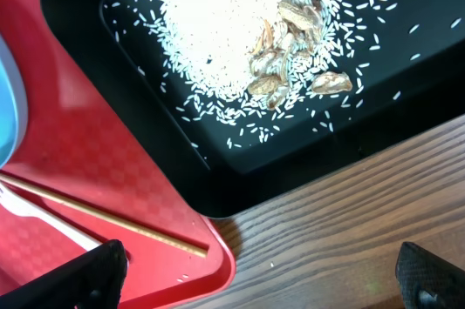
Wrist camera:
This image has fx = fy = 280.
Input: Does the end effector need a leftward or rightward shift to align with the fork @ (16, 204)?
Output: Left.
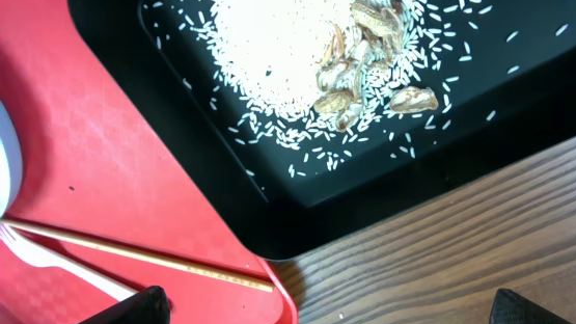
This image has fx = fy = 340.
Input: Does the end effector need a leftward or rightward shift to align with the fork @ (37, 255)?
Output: Left.
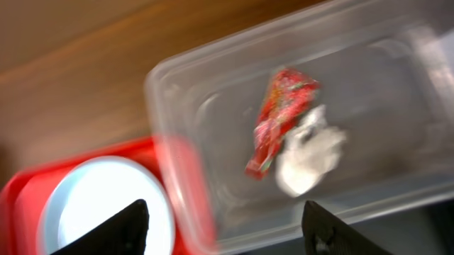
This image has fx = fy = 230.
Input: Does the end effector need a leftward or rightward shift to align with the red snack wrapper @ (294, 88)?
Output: Right.
